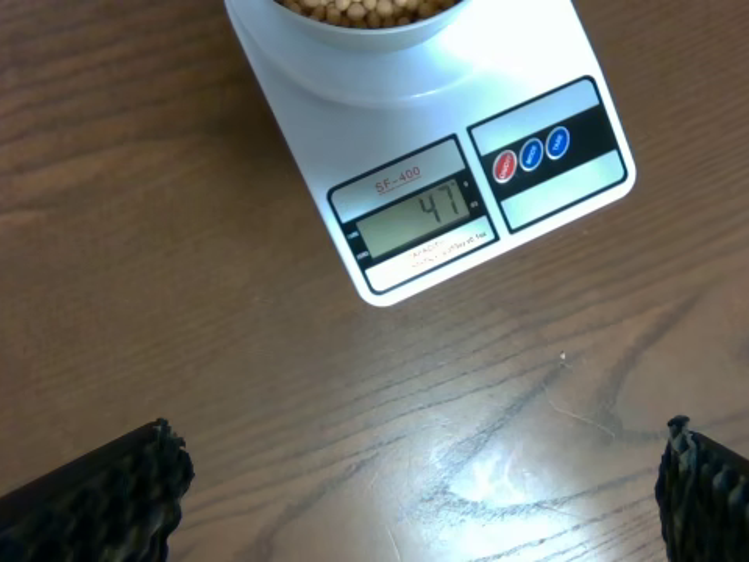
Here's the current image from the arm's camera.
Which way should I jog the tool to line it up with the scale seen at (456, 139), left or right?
right
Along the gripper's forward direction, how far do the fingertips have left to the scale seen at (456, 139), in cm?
17.4 cm
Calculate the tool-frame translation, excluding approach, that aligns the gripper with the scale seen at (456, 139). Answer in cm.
1.4 cm to the right, then 2.7 cm up
